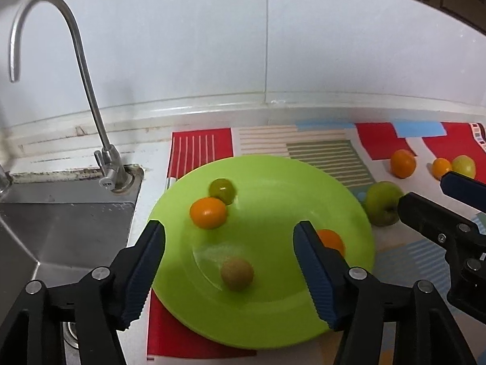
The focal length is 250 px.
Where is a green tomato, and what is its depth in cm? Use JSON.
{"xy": [222, 190], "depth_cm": 25.9}
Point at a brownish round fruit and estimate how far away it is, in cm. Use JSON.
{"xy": [237, 274], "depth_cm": 18.1}
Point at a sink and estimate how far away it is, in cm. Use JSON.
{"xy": [42, 230], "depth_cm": 26.4}
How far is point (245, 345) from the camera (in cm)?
13.9
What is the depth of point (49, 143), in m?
0.362
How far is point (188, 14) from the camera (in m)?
0.282
